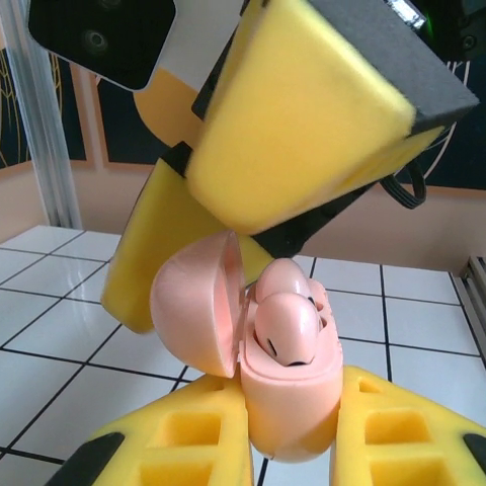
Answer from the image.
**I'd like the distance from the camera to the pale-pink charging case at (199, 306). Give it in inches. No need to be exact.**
3 inches

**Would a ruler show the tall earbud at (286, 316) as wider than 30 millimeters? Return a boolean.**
false

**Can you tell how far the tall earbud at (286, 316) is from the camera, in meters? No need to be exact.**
0.08 meters

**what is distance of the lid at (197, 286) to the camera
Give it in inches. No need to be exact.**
3 inches

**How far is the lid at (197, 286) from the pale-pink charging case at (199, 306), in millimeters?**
4 millimeters

